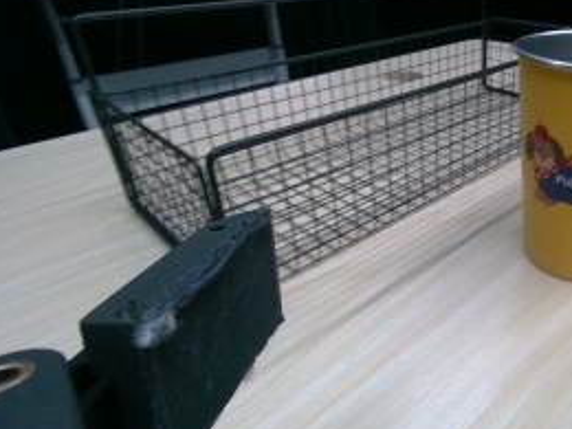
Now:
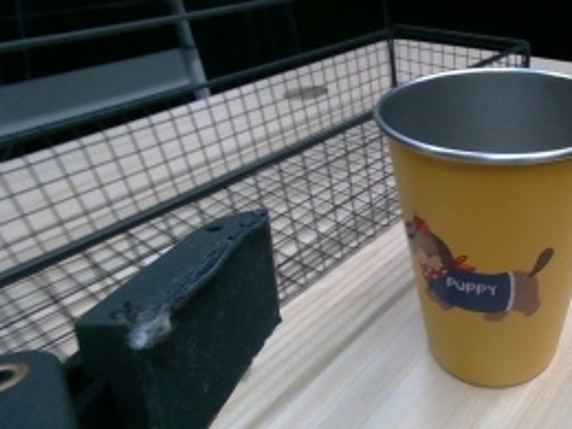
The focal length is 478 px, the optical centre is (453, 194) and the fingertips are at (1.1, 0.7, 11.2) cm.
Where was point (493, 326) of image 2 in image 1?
out of view
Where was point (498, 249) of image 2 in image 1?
out of view
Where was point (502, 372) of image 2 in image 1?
out of view
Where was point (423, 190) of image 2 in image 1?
[547, 100]
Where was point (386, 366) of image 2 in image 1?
[490, 262]
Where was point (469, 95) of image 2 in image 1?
out of view
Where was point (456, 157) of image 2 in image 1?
out of view
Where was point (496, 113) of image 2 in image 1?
out of view
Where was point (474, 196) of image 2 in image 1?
out of view
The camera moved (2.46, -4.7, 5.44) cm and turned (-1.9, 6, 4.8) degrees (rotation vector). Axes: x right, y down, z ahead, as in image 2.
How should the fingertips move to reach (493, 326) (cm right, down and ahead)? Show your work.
Match in image 1: out of view, so can't triangulate
Estimated depth ≈ 17.1 cm
Right of the camera = (x − centre x) × depth ÷ focal length = (493 − 453) × 17.1 ÷ 478 = 1.4 cm
Down from the camera = (y − centre y) × depth ÷ focal length = (326 − 194) × 17.1 ÷ 478 = 4.7 cm
From the fingertips = (right, down, depth) − fingertips = (1.4, 4.7, 17.1) − (1.1, 0.7, 11.2) = (0.3, 4.0, 5.9) cm
Between the fingers? no
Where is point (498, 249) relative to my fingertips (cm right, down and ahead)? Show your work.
Match in image 1: out of view, so can't triangulate
Estimated depth ≈ 14.9 cm
Right of the camera = (x − centre x) × depth ÷ focal length = (498 − 453) × 14.9 ÷ 478 = 1.4 cm
Down from the camera = (y − centre y) × depth ÷ focal length = (249 − 194) × 14.9 ÷ 478 = 1.7 cm
From the fingertips = (right, down, depth) − fingertips = (1.4, 1.7, 14.9) − (1.1, 0.7, 11.2) = (0.3, 1.0, 3.7) cm
Between the fingers? no
